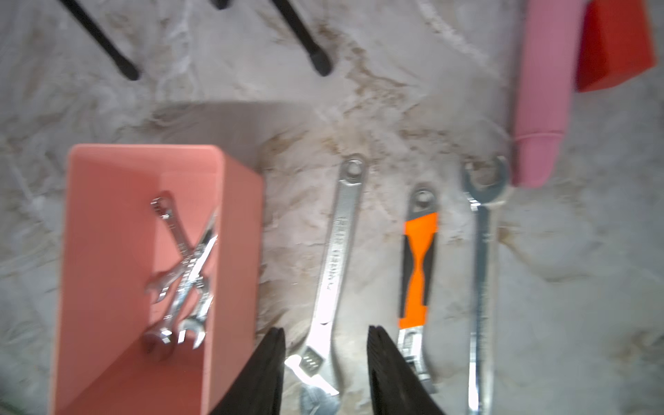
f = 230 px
Prompt: fingertips—the top adjustable wrench seen at (420, 227) distance?
1: 15 cm 2: 3 cm 3: 7 cm
Response: 1: 15 cm

Prompt: fingertips—the big chrome open-end spanner seen at (312, 363) distance?
1: 16 cm 2: 32 cm 3: 4 cm 4: 9 cm
Response: 1: 16 cm

